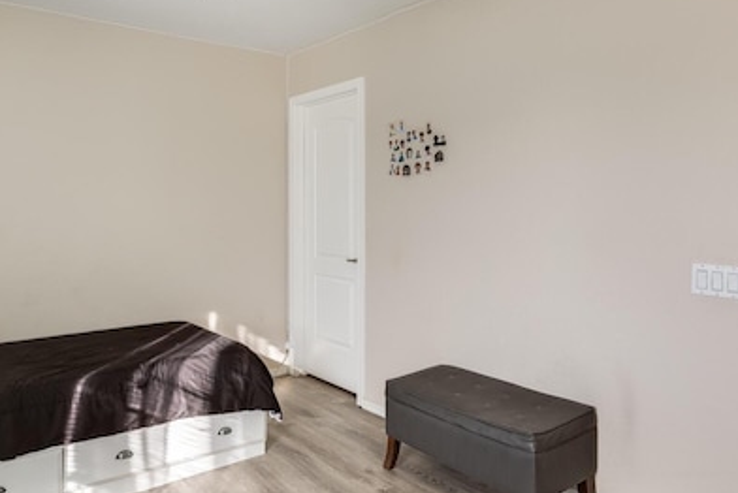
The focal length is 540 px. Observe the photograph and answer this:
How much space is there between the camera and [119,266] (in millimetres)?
3362

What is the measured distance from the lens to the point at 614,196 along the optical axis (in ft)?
7.96

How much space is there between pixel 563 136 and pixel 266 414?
2087 mm

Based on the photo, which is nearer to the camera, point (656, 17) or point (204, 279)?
point (656, 17)

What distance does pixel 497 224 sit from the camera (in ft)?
9.34

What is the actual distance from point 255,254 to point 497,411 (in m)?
2.23

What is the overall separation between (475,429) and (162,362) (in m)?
1.48

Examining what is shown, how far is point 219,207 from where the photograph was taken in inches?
150

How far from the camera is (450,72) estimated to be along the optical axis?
301cm

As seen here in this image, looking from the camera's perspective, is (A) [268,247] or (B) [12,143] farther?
(A) [268,247]

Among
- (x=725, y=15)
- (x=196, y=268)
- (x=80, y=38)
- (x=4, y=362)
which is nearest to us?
(x=725, y=15)

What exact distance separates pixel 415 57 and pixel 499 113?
0.71 m

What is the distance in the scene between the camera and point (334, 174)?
3.89 metres

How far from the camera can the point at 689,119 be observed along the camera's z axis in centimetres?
220

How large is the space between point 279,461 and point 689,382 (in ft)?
6.22

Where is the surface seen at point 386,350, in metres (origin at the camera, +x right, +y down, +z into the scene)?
(0.09, 0.65, 3.53)

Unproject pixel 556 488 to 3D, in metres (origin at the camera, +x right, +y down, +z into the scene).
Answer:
(0.71, 0.94, 2.31)

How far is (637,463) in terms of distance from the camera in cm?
245

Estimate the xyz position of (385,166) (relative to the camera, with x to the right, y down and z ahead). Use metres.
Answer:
(0.08, -0.52, 3.43)

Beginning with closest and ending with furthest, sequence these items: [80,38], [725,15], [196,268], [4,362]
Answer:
[725,15]
[4,362]
[80,38]
[196,268]

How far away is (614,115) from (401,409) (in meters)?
1.63

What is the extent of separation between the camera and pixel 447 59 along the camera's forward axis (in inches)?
119

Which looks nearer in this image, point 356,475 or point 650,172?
point 650,172
